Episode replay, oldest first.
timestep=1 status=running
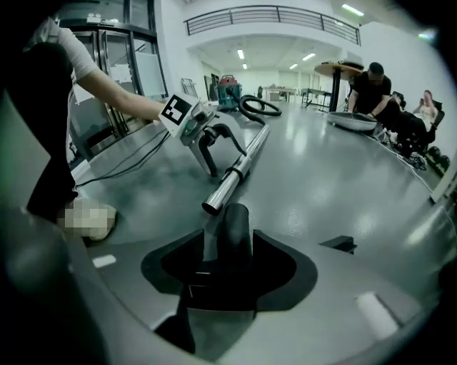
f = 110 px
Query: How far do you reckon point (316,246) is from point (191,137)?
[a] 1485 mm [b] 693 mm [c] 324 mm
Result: c
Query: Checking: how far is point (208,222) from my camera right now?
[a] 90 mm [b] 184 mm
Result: b
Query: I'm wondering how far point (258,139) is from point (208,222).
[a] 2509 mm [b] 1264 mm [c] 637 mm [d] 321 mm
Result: d
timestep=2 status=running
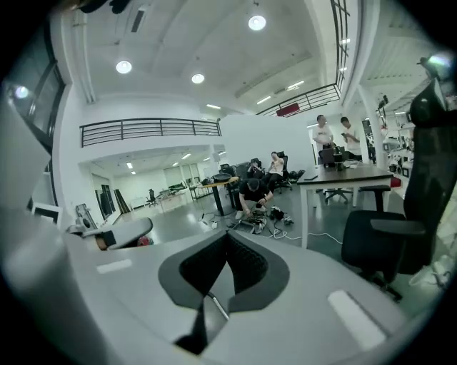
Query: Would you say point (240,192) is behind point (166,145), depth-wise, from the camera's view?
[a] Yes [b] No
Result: b
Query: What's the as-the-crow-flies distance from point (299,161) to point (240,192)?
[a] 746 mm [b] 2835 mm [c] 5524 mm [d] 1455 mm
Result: b
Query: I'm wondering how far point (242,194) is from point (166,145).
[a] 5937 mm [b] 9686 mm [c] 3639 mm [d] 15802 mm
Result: c
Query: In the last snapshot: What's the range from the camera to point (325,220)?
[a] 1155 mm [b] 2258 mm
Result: a
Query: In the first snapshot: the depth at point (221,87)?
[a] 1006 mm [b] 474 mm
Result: a
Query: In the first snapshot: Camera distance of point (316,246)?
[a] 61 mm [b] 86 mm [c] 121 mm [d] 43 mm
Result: c
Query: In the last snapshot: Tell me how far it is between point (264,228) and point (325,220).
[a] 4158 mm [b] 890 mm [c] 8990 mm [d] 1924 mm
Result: b
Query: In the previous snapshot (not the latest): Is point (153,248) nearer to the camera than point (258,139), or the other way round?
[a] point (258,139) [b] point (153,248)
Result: b
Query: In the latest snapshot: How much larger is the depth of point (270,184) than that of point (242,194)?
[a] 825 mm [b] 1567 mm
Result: a
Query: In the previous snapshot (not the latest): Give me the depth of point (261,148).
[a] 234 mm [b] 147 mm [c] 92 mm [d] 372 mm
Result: d
